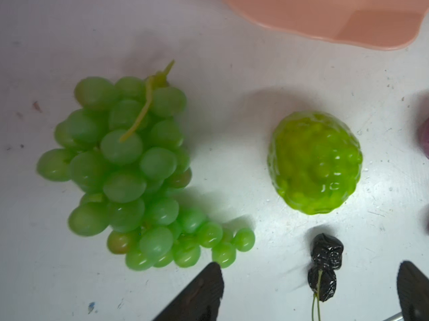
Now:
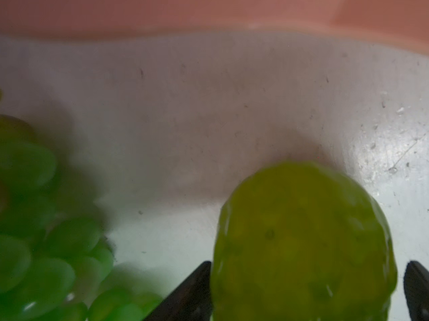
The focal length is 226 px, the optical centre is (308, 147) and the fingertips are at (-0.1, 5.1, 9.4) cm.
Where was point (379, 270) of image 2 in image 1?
[355, 162]
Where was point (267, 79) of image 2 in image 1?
[294, 75]
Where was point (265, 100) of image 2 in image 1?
[292, 85]
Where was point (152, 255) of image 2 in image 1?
[210, 181]
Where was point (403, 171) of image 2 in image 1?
[365, 134]
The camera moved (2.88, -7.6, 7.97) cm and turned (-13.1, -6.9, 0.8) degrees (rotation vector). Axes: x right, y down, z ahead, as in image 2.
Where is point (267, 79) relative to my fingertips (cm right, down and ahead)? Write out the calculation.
Match in image 1: (294, 75)
Lens distortion: small
Corrected for the turn = (294, 75) rotated by (13.1, 6.9, -0.8) degrees = (320, 12)
Parallax in y = 12 − 79 = -67 px
Pixels from centre = 12 − 147 = -135 px
Depth = (focal length × move down − pixels from centre × move ahead) ÷ parallax = (226 × (-7.6) − (-135) × 7.97) ÷ (-67) = (-1717.6 − (-1075.95)) ÷ (-67) = -641.65 ÷ (-67) = 9.6 cm
Right of the camera ≈ -1.8 cm
Down from the camera ≈ -2.7 cm
Offset = (right, down, depth) − fingertips = (-1.8, -2.7, 9.6) − (-0.1, 5.1, 9.4) = (-1.7, -7.8, 0.2) cm
Between the fingers? no
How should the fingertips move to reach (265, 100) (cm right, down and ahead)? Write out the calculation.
Match in image 1: (292, 85)
Lens distortion: small
Corrected for the turn = (292, 85) rotated by (13.1, 6.9, -0.8) degrees = (318, 25)
Parallax in y = 25 − 100 = -75 px
Pixels from centre = 25 − 147 = -122 px
Depth = (focal length × move down − pixels from centre × move ahead) ÷ parallax = (226 × (-7.6) − (-122) × 7.97) ÷ (-75) = (-1717.6 − (-972.34)) ÷ (-75) = -745.26 ÷ (-75) = 9.9 cm
Right of the camera = (x − centre x) × depth ÷ focal length = (265 − 308) × 9.9 ÷ 226 = -1.9 cm
Down from the camera = (y − centre y) × depth ÷ focal length = (100 − 147) × 9.9 ÷ 226 = -2.1 cm
Offset = (right, down, depth) − fingertips = (-1.9, -2.1, 9.9) − (-0.1, 5.1, 9.4) = (-1.8, -7.2, 0.5) cm
Between the fingers? no
